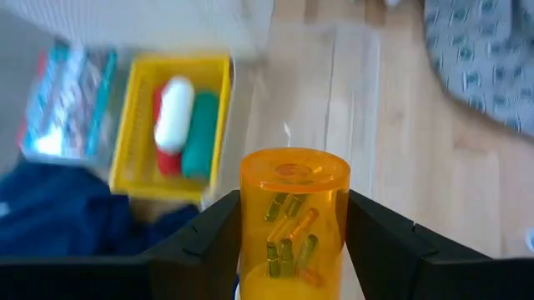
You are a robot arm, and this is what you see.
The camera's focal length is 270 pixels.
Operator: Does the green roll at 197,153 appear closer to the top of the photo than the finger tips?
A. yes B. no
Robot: A. yes
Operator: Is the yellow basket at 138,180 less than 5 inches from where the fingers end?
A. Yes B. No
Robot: B. No
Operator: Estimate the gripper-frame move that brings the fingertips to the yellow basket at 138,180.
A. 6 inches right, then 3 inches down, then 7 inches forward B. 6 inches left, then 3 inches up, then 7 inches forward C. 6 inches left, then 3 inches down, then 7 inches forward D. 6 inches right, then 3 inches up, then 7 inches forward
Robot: C. 6 inches left, then 3 inches down, then 7 inches forward
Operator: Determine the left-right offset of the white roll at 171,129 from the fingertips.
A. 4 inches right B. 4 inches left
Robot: B. 4 inches left
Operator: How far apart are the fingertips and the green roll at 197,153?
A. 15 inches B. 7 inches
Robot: B. 7 inches
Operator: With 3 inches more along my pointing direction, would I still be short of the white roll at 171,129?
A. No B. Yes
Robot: B. Yes
